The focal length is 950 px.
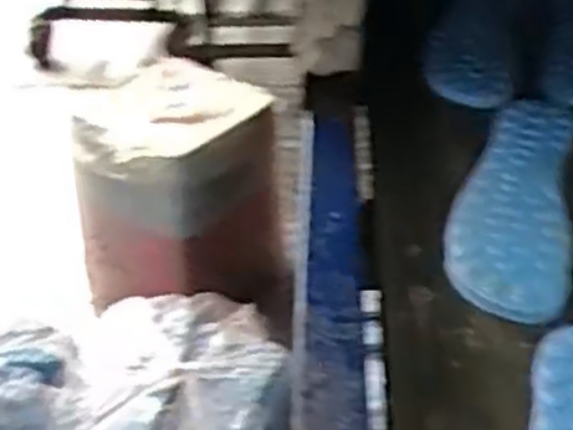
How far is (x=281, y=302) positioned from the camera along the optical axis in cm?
140.7

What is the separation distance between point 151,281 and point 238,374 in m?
0.321

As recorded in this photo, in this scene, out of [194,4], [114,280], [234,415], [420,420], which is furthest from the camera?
[194,4]

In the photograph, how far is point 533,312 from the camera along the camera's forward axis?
0.586 metres

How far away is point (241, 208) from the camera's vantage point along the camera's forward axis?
1388mm

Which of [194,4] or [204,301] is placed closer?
[204,301]

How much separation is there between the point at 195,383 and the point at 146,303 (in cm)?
18.1

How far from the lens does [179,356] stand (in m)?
1.215

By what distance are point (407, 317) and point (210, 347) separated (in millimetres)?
676

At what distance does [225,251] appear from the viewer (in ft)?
4.568

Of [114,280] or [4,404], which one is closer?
[4,404]

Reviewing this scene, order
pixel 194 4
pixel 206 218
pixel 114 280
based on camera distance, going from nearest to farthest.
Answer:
pixel 206 218 < pixel 114 280 < pixel 194 4

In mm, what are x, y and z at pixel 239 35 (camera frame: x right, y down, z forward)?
(-98, -375, 2009)

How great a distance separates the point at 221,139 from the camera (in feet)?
4.633

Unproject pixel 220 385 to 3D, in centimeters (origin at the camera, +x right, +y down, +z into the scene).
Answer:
(-8.1, 21.2, 119.2)

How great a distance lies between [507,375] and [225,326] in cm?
74.4

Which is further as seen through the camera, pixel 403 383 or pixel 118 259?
pixel 118 259

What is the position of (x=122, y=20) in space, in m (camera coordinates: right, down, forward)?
(-0.361, -0.431, 2.156)

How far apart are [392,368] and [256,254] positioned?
2.767 feet

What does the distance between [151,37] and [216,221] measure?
0.905 m

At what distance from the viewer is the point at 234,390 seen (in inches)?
46.92

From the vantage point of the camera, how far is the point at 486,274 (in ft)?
1.988

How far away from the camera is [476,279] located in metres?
0.604
